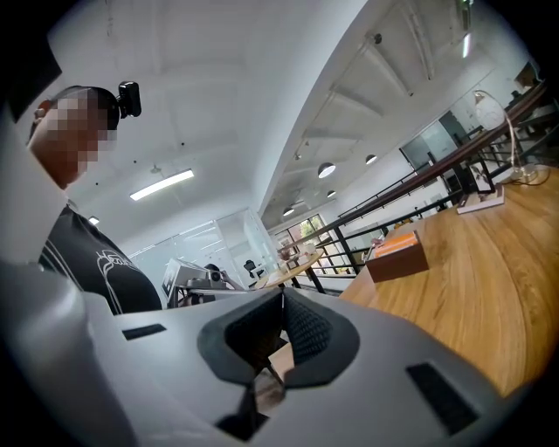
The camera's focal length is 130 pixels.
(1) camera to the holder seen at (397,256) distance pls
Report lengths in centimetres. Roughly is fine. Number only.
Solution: 34
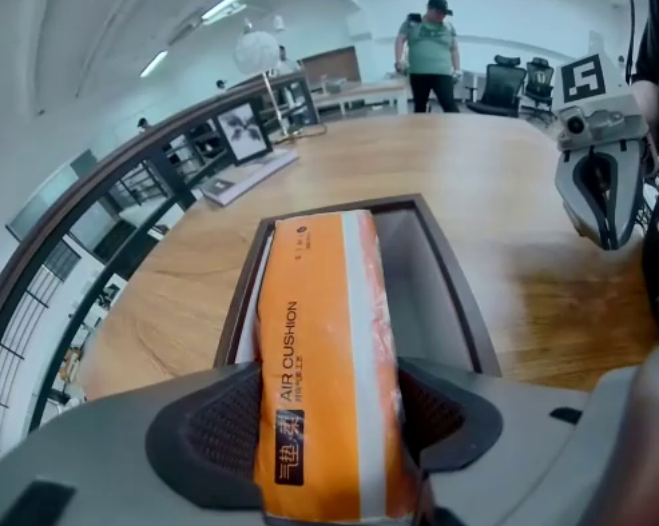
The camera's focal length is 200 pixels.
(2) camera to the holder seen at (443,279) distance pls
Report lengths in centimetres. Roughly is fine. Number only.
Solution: 10
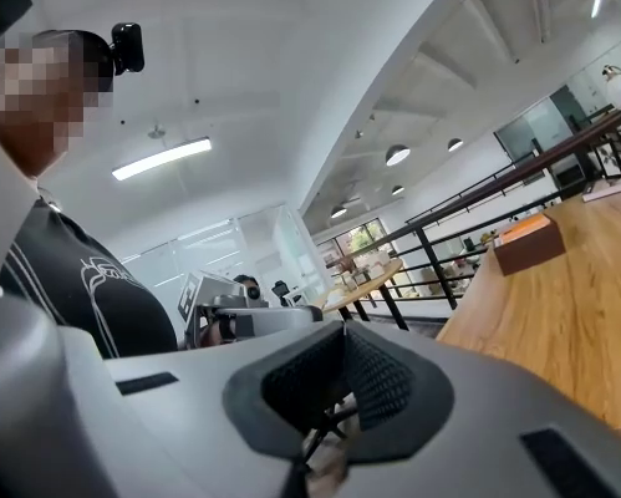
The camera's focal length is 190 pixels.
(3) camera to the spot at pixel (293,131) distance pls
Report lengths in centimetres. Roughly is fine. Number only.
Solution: 268
